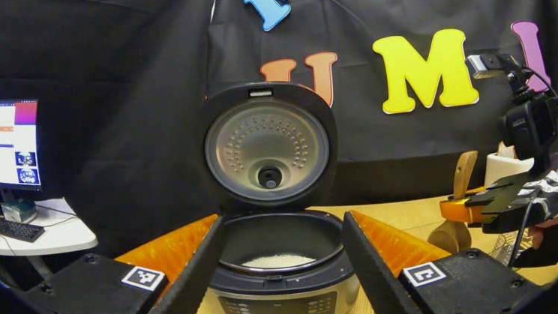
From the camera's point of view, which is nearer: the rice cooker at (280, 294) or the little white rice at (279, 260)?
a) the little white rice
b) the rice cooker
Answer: b)
